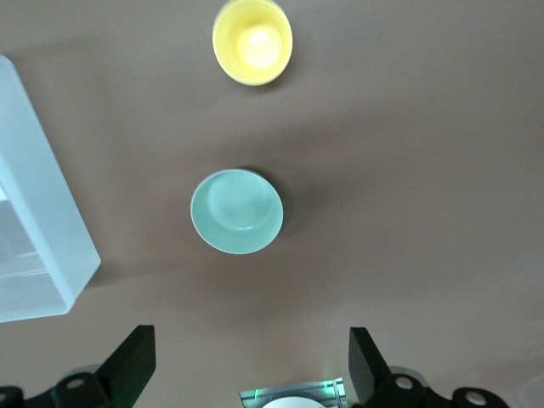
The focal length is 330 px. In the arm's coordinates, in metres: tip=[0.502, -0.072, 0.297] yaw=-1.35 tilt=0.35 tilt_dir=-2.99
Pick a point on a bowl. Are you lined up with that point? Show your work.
Bowl: at (236, 208)
Spot straight below the gripper: (271, 158)
Offset right in the image: about -0.050 m
Offset up in the image: about -0.071 m
Image right, in the arm's axes = (cos(yaw), sin(yaw)) = (cos(-1.35), sin(-1.35)) = (0.219, -0.976)
Image up, in the arm's axes = (-sin(yaw), cos(yaw)) = (0.976, 0.219)
Move = offset right * image right + offset up * image up = -0.050 * (0.219, -0.976) + (-0.071) * (0.976, 0.219) = (-0.080, 0.033) m
New position = tip + move = (0.502, -0.072) + (-0.080, 0.033) = (0.422, -0.039) m
Distance to move = sqrt((-0.080)^2 + 0.033^2) = 0.087 m
Lined up (within 0.02 m)? 0.087 >= 0.02, so no
